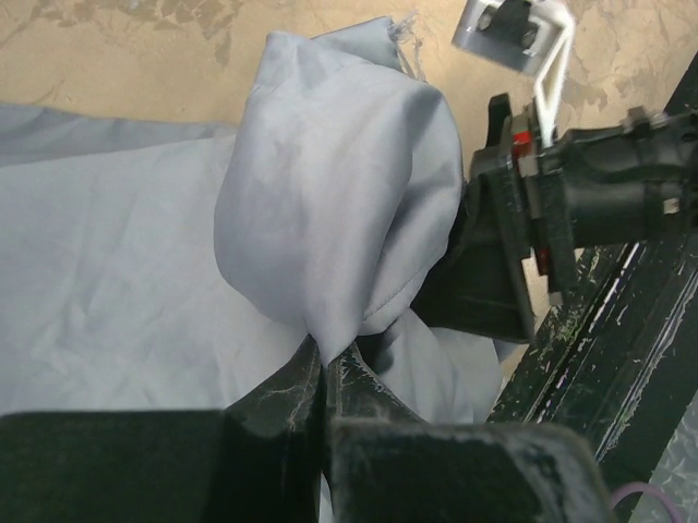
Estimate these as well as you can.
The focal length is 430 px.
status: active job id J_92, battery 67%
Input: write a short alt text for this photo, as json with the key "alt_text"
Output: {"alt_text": "a robot gripper pinching a bunched-up grey cloth, with another black robotic arm beside it"}
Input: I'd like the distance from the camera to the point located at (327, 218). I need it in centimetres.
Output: The depth is 14.4 cm.
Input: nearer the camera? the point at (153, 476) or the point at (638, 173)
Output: It's the point at (153, 476).
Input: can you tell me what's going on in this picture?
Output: a dark gripper at the bottom is pinching a fold of light grey fabric on a worn tan surface, while a second black mechanical arm reaches in from the right.
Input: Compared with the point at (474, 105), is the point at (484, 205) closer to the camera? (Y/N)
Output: Y.
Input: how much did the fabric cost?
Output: can't tell the price of the fabric from a photo.
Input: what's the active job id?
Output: it's J_92
